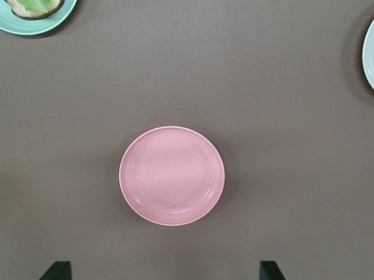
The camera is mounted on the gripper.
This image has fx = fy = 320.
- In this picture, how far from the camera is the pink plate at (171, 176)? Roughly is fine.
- 620 mm.
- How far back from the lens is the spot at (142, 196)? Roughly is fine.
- 623 mm.
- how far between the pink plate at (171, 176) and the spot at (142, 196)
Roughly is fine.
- 71 mm.
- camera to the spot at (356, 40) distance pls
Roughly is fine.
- 568 mm.
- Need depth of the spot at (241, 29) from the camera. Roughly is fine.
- 562 mm.
